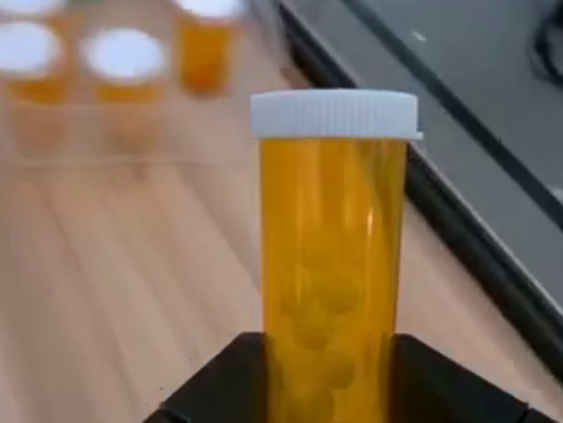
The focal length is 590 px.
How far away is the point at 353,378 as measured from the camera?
0.092 metres

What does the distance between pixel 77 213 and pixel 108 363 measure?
108 mm

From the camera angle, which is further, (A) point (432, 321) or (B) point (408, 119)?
(A) point (432, 321)

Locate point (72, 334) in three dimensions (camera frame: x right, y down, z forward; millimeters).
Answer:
(-119, 69, 329)

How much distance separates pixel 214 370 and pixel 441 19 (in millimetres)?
2204

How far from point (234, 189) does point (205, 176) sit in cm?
2.3

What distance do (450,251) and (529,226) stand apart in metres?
1.296

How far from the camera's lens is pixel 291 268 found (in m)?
0.091

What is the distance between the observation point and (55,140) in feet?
1.263

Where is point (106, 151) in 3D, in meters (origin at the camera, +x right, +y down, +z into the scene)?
(-0.117, -0.040, 0.398)

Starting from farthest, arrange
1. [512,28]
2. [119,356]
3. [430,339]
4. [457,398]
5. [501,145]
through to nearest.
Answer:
[512,28]
[501,145]
[430,339]
[119,356]
[457,398]

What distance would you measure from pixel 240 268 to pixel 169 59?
18.5cm

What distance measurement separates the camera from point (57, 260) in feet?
1.170

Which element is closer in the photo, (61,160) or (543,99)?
(61,160)

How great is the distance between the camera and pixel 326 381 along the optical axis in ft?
0.298

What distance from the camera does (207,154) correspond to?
419 mm

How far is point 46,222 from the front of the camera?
372mm

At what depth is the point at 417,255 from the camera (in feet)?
1.304

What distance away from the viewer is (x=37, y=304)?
0.337 metres

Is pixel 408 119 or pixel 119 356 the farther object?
pixel 119 356

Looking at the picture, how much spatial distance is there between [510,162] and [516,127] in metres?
0.148

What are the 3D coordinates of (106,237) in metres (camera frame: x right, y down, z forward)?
(-0.110, 0.016, 0.372)

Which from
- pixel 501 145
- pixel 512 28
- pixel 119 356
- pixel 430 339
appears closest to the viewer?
pixel 119 356
